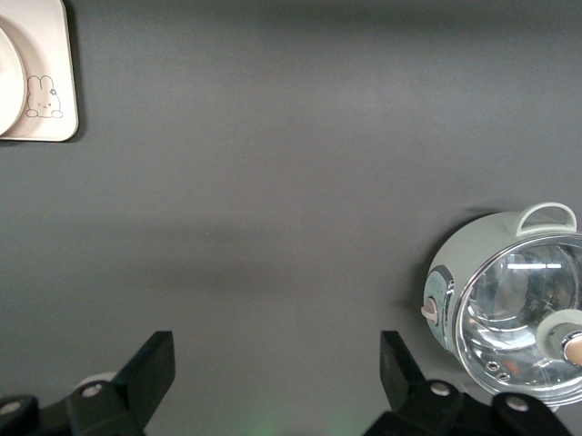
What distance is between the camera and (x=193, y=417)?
66.9 centimetres

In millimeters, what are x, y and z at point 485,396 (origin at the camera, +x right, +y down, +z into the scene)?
(343, 317, 623)

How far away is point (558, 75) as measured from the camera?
498 millimetres

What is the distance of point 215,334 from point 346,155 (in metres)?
0.385

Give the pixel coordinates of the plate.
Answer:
(6, 83)

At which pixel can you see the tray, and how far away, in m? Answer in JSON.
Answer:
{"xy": [45, 55], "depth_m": 0.532}

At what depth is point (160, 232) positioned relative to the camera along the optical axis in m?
0.588

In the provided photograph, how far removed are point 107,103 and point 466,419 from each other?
609 millimetres

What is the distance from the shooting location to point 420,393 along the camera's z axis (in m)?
0.105

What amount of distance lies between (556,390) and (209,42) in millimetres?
687

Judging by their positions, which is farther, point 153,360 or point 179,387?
point 179,387

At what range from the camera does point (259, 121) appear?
53.7 cm

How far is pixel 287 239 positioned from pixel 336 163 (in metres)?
0.145

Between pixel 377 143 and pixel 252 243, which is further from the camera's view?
pixel 252 243

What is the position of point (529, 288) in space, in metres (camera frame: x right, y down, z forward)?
(0.365, 0.107, 0.538)

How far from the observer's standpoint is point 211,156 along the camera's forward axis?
0.554m

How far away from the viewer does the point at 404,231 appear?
563 mm

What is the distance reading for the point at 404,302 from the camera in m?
0.592

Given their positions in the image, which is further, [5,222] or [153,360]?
[5,222]
